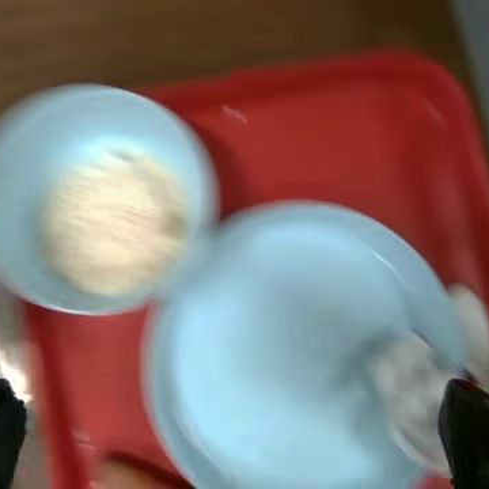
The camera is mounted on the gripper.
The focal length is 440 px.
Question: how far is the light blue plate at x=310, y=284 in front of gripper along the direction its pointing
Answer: 16.8 centimetres

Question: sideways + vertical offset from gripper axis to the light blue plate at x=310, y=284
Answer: 5.0 centimetres to the right; 7.1 centimetres down

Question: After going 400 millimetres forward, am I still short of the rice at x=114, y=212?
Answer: no

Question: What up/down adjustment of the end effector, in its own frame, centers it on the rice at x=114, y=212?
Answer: 2.5 centimetres down

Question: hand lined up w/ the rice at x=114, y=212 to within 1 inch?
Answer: no

